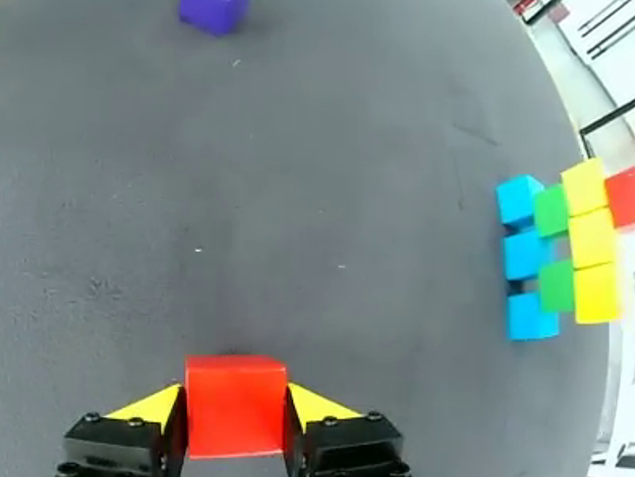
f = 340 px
| farther item, pixel (97, 369) vs pixel (365, 176) | pixel (365, 176) |
| camera-to-pixel (147, 471) distance | 5.8 cm |
| nearer the camera, pixel (492, 323) or the small red cube at (234, 395) | the small red cube at (234, 395) |
| pixel (121, 184) observed depth | 12.8 cm |
| the small red cube at (234, 395) to pixel (23, 385) straight line | 9.3 cm |
